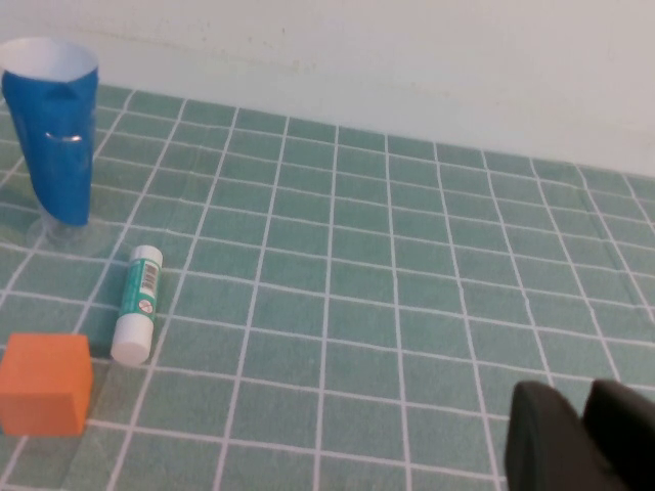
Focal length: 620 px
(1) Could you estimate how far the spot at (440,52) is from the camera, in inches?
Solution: The spot at (440,52) sits about 19.4 in away.
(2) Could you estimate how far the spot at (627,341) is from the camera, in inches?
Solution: The spot at (627,341) sits about 15.6 in away.
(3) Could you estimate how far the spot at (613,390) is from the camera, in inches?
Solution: The spot at (613,390) sits about 4.2 in away.
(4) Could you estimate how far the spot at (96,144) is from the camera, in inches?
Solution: The spot at (96,144) sits about 17.4 in away.
